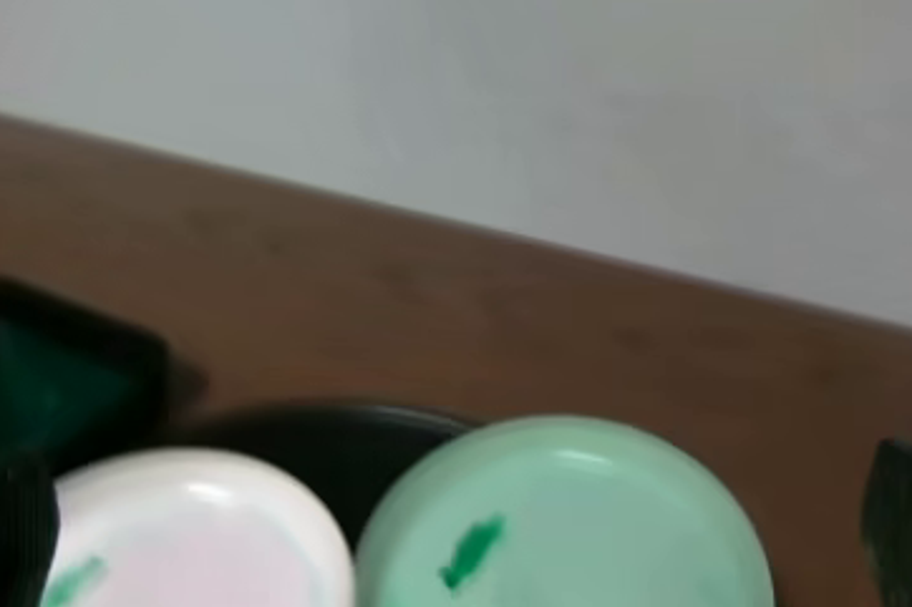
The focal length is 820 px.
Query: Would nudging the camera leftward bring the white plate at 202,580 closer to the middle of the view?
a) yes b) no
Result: a
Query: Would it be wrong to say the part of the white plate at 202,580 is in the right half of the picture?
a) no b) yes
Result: b
